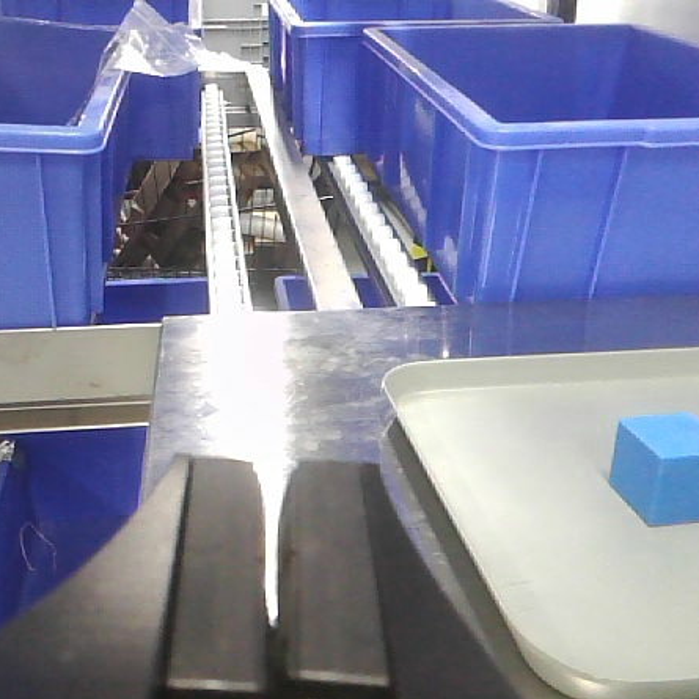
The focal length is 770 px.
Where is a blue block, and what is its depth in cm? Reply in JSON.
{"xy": [674, 468], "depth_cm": 32.9}
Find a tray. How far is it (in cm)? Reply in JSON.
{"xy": [506, 520], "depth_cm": 35.2}
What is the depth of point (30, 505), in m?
1.109
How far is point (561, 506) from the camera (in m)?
0.359
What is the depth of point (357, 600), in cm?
8.7
